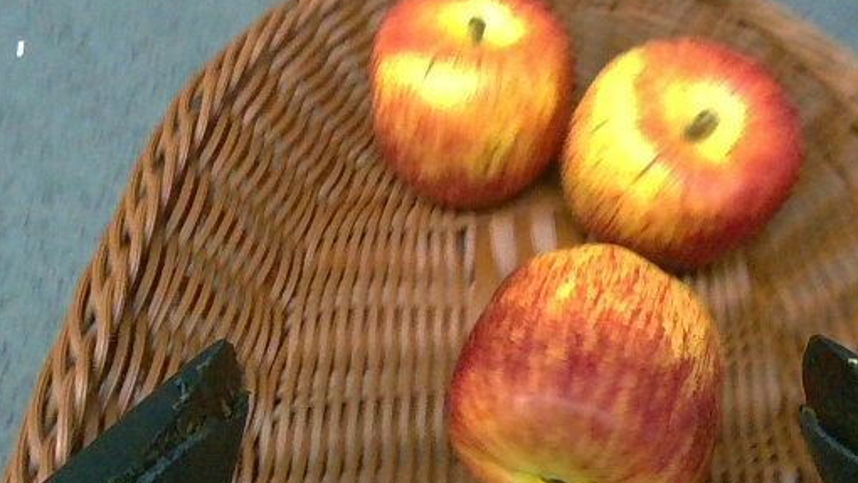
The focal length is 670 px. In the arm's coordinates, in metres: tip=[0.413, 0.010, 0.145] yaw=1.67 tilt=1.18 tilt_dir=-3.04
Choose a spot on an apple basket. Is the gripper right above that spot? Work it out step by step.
Apple basket: at (264, 231)
Going straight down, the gripper lands at: (487, 464)
Error right in the image ≈ -0.071 m
Error up in the image ≈ 0.086 m
Image right, in the arm's axes = (cos(yaw), sin(yaw)) = (cos(1.67), sin(1.67)) = (-0.099, 0.995)
Image up, in the arm's axes = (-sin(yaw), cos(yaw)) = (-0.995, -0.099)
Move = error right × image right + error up × image up = -0.071 × (-0.099, 0.995) + 0.086 × (-0.995, -0.099) = (-0.079, -0.079) m
New position = tip + move = (0.413, 0.010) + (-0.079, -0.079) = (0.334, -0.069) m
Length of the move = √((-0.079)² + (-0.079)²) = 0.112 m
Lined up (within 0.02 m)? 0.112 ≥ 0.02, so no
